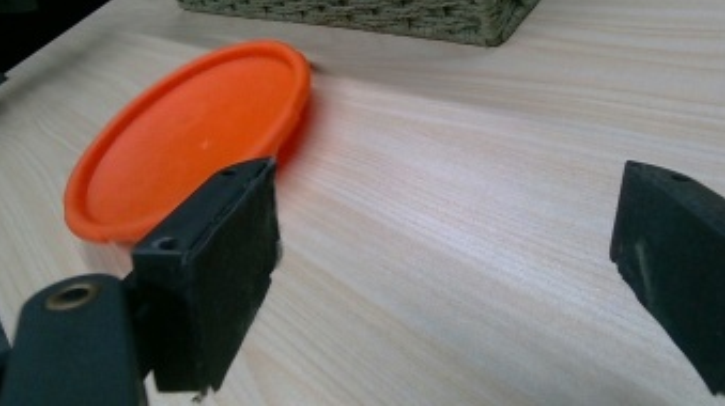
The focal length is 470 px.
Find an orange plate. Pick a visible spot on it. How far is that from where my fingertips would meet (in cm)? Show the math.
Where the fingertips would meet: pixel (436, 176), depth ≈ 11.2 cm
Orange plate: pixel (212, 120), depth ≈ 28.0 cm
Forward = object depth - fingertip depth = 28.0 - 11.2 = 16.8 cm
Right of the fingertips ≈ -12.1 cm
Down from the fingertips ≈ -2.4 cm
Straight-line distance = √(forward² + right² + down²) = √(16.8² + (-12.1)² + (-2.4)²) = 20.8 cm
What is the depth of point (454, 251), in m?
0.168
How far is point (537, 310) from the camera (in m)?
0.143
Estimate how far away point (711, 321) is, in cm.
7.1
